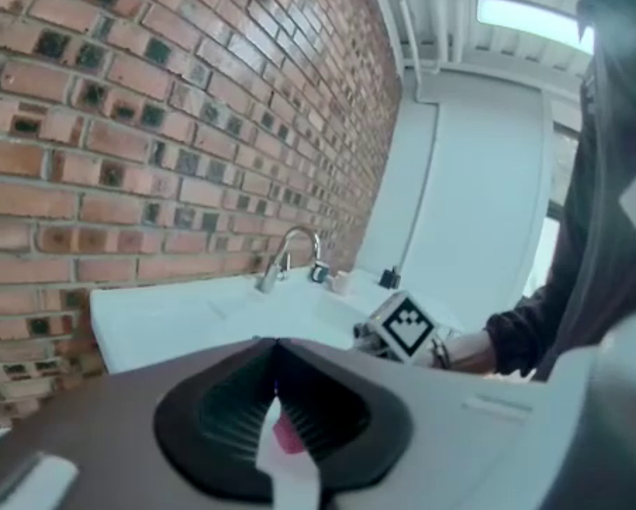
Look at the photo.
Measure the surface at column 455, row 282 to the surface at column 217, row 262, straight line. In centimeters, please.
About 185.8 cm

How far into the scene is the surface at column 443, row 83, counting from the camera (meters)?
About 1.602 m

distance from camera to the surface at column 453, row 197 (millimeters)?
About 1683 mm

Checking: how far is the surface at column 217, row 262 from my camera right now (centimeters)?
About 54.8 cm

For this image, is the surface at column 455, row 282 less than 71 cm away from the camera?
No

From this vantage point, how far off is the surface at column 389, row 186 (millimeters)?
About 1882 mm

